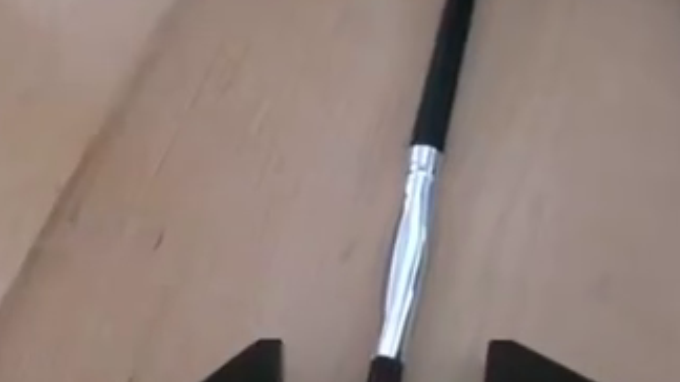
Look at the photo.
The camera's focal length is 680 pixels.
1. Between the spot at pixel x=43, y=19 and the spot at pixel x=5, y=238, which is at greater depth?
spot at pixel x=43, y=19
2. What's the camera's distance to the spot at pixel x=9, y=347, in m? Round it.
0.12
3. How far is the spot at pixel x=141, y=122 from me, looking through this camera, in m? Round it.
0.14
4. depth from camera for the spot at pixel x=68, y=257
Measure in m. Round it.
0.13
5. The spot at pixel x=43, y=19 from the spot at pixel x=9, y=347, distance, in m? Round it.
0.08
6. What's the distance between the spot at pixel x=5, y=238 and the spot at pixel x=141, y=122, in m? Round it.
0.04
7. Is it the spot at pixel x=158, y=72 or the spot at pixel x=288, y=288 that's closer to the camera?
spot at pixel x=288, y=288
